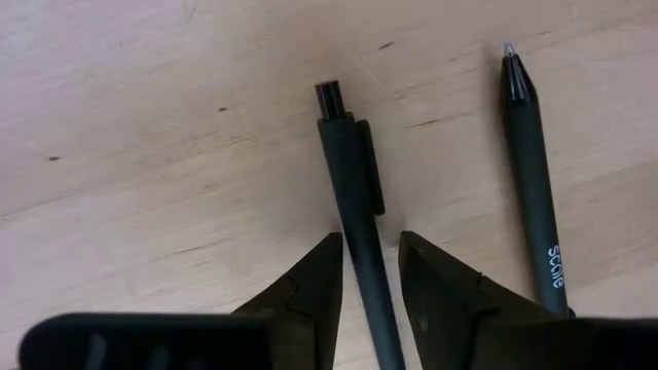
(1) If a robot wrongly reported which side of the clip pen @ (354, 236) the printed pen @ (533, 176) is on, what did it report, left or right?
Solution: left
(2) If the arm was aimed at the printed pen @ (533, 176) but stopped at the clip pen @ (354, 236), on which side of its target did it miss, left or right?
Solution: left
